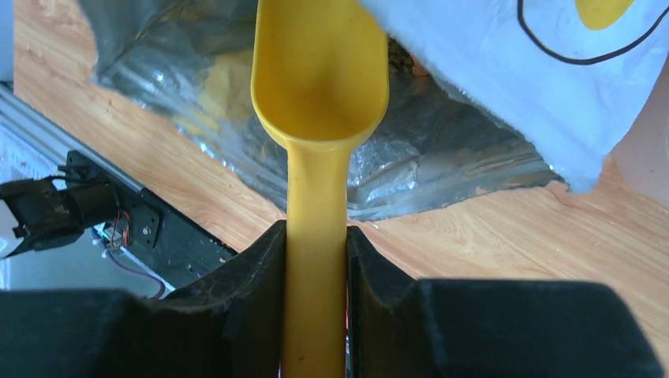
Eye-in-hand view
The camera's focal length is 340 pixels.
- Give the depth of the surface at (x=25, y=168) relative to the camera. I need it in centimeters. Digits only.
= 59.3
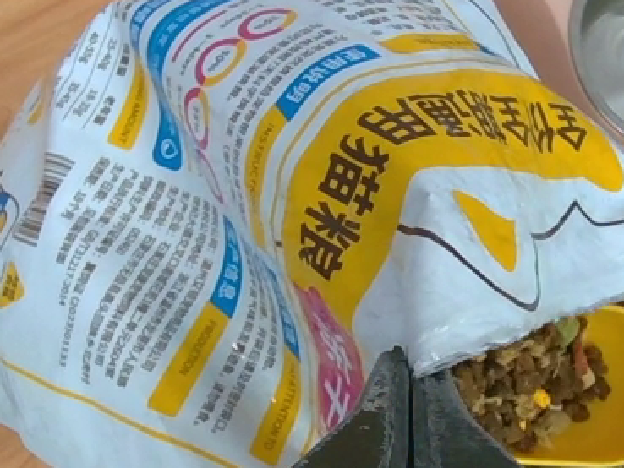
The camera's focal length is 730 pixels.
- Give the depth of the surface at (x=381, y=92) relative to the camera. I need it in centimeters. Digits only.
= 18.6
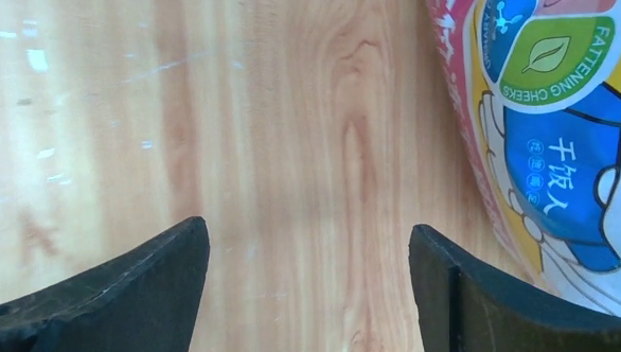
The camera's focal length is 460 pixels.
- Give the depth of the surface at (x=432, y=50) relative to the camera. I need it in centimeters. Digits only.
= 26.5
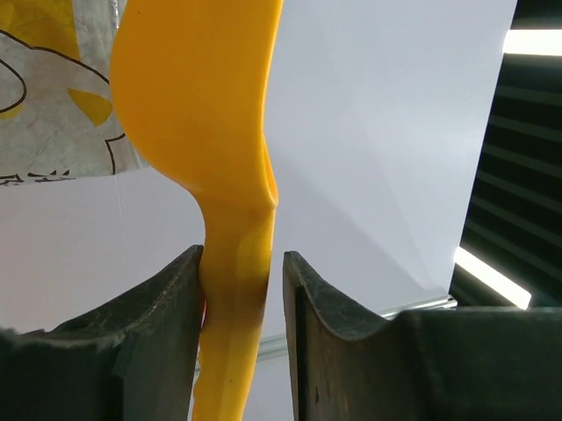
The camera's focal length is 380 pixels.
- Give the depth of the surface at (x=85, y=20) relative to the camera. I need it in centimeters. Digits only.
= 16.4
